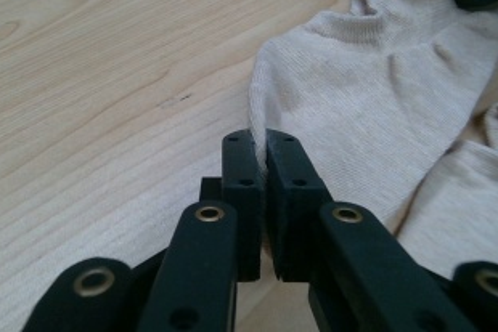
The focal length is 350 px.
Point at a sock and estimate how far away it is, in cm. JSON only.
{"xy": [371, 79], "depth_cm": 16.1}
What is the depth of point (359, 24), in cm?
16.5
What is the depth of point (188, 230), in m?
0.067
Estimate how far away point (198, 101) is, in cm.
18.0
